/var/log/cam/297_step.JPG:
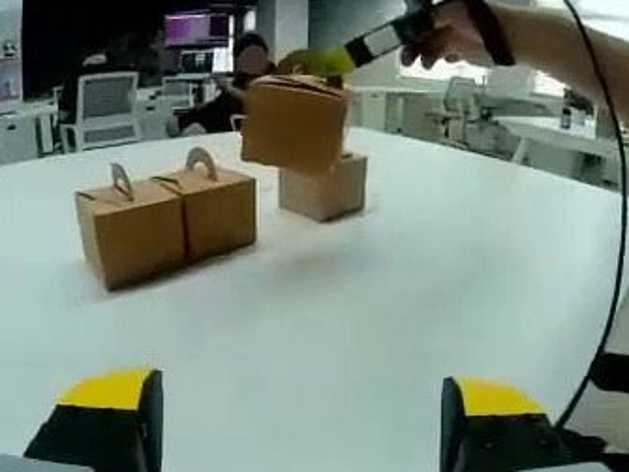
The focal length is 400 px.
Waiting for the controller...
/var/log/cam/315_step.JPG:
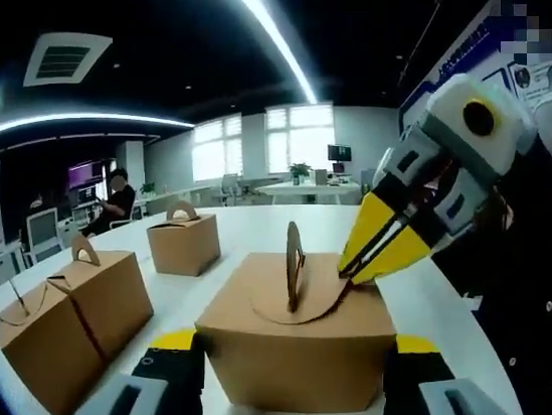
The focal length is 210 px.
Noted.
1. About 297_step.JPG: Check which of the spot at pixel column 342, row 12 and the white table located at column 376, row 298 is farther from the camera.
the spot at pixel column 342, row 12
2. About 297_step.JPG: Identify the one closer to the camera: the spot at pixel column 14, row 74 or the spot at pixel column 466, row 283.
the spot at pixel column 466, row 283
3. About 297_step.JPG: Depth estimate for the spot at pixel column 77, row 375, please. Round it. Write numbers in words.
twenty-five centimetres
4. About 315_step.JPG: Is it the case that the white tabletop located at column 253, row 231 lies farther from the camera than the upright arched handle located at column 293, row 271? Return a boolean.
true
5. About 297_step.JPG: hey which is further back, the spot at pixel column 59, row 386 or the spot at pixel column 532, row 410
the spot at pixel column 59, row 386
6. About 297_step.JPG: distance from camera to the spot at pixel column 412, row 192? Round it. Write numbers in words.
seventy centimetres
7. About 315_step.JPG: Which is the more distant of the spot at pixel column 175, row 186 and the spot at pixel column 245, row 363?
the spot at pixel column 175, row 186
